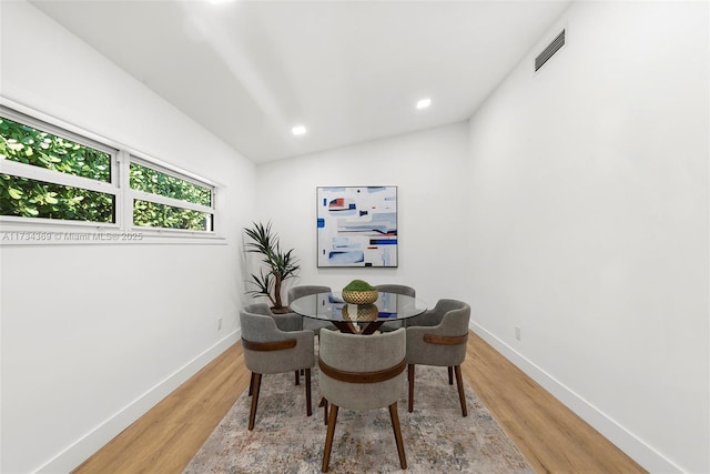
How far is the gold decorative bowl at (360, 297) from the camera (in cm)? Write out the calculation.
Opposite edges: (342, 298), (378, 297)
Real size: about 30.9 cm
Size in the image = sqrt((378 - 342)^2 + (298 - 297)^2) = 36 px
Focal length: about 290 px
Depth = focal length * real size / size in the image = 290 * 30.9 / 36 = 248.9 cm
